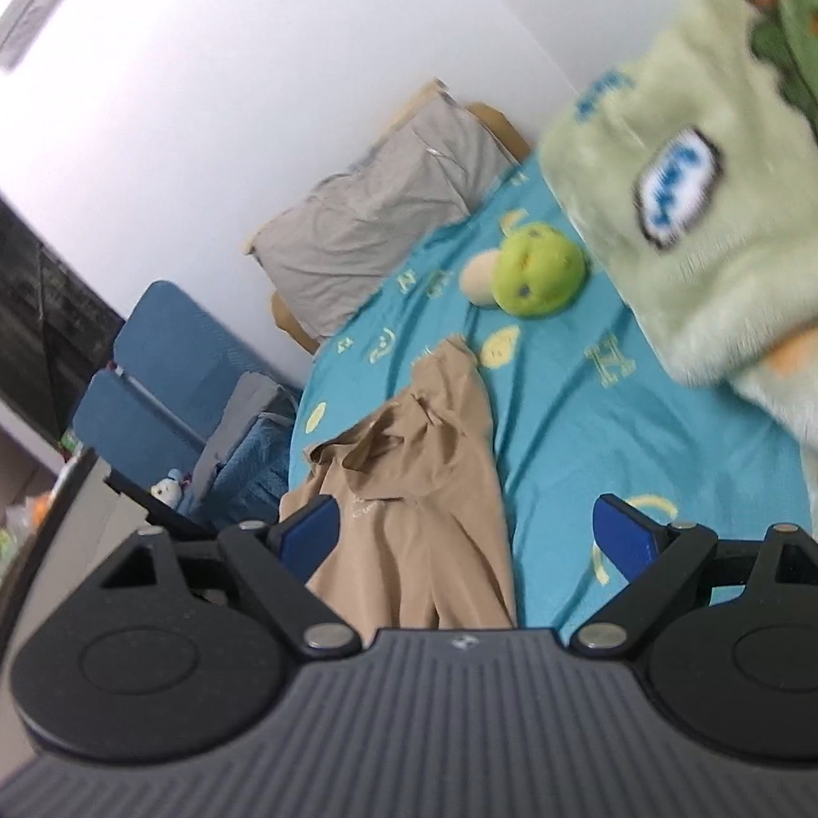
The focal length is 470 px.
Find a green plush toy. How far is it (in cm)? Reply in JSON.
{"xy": [534, 277], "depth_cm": 55.5}
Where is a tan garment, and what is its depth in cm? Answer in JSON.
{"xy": [422, 555], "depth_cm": 40.0}
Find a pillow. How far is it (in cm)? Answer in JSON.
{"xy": [328, 253], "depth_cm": 107.4}
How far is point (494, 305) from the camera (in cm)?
65.7
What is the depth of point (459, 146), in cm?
101.3
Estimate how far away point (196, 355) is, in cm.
133.1
